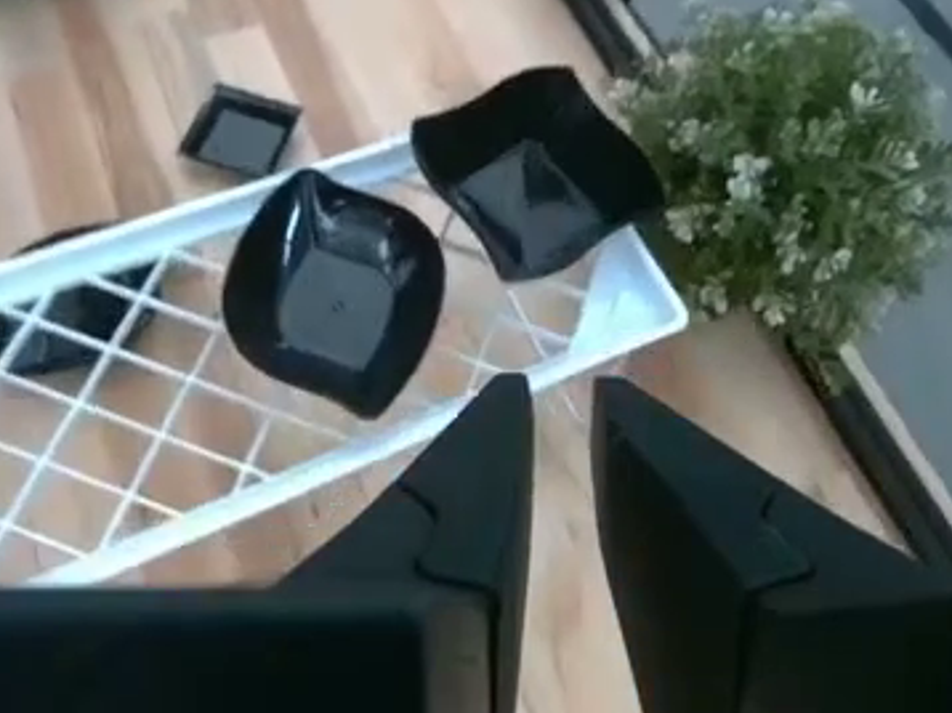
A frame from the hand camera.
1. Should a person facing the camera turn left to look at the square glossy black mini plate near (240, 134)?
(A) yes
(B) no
B
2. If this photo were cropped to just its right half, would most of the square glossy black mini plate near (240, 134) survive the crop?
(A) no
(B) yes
A
